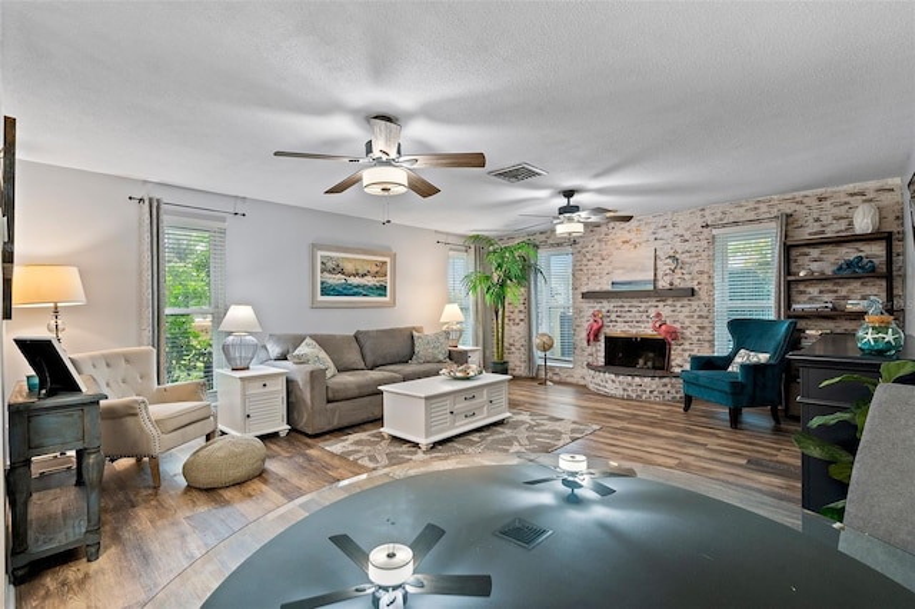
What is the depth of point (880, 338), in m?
2.107
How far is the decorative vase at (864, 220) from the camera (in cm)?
429.3
